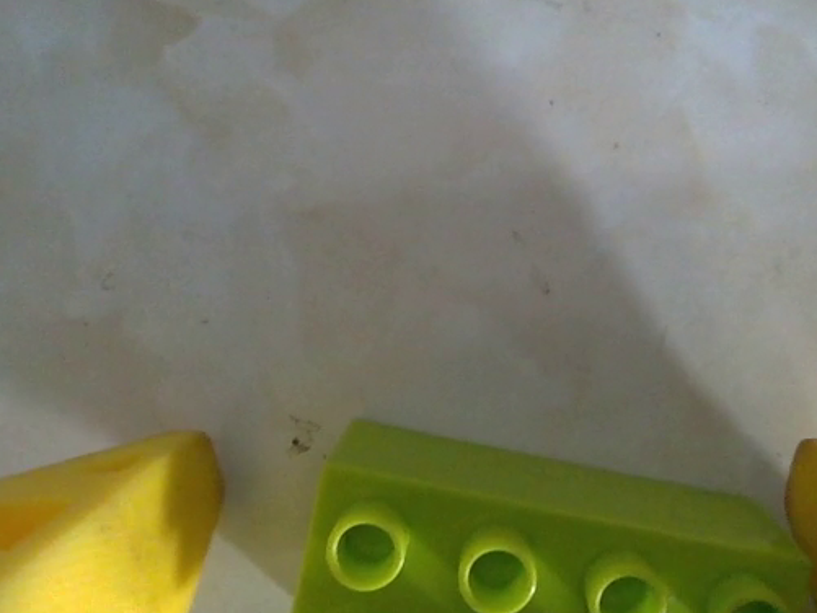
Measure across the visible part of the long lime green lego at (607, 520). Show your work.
Actual size ≈ 6.4 cm
Endpoints: (313, 520), (773, 520)
Size in pixels = 773 - 313 = 460 px
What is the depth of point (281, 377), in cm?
9.8
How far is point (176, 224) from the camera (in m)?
0.097
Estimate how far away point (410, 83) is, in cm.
9.8
